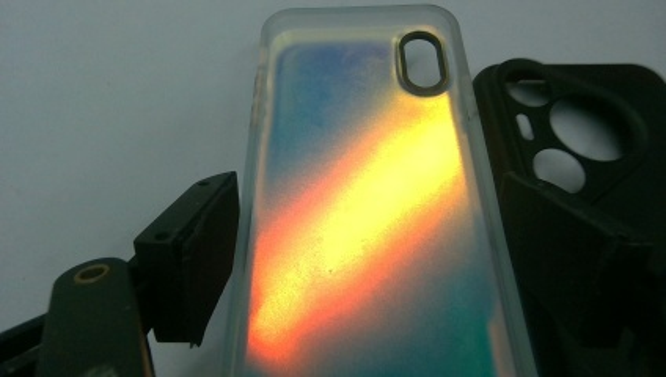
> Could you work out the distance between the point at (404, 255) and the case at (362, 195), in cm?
It comes to 1.9 centimeters.
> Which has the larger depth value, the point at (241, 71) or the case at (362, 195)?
I'd go with the point at (241, 71).
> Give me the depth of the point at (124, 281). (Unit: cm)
6.1 centimeters or so.
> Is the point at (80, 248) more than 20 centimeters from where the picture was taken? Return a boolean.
False
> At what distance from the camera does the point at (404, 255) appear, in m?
Maybe 0.088 meters.
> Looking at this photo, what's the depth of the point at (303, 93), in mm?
Depth: 111 millimeters.
